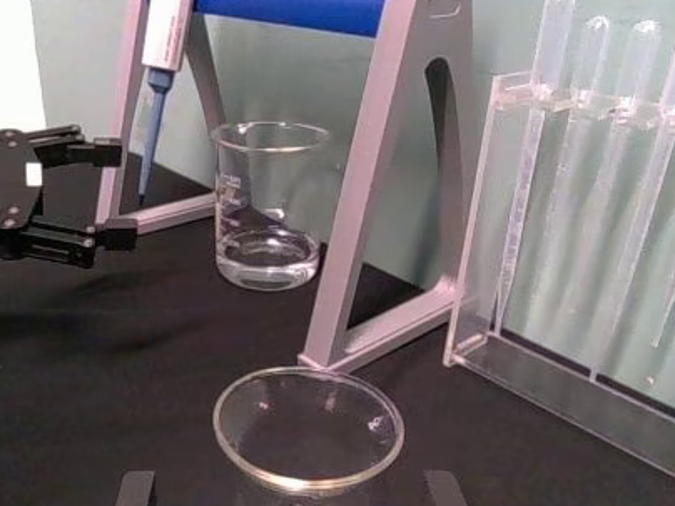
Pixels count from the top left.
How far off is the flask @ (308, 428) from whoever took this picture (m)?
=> 0.187 meters.
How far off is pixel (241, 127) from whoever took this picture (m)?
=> 0.550 meters.
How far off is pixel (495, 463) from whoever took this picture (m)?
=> 0.362 meters.
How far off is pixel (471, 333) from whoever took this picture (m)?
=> 0.454 meters.
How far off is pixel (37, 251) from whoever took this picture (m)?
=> 0.345 meters.
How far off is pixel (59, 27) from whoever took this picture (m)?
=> 0.913 meters.
